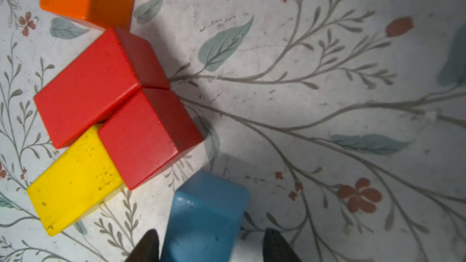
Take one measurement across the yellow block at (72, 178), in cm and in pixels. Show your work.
True size: about 2.8 cm
Edge pixels: (57, 159), (95, 205)
Size in pixels = sqrt((95 - 57)^2 + (205 - 159)^2) = 60 px
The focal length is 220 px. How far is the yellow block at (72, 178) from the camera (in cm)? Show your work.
Depth = focal length * true size / size in pixels = 220 * 2.8 / 60 = 10.3 cm
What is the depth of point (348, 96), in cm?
9.4
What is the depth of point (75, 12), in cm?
9.7
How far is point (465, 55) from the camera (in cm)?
8.2
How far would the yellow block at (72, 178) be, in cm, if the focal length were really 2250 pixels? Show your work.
Depth = focal length * true size / size in pixels = 2250 * 2.8 / 60 = 105.0 cm
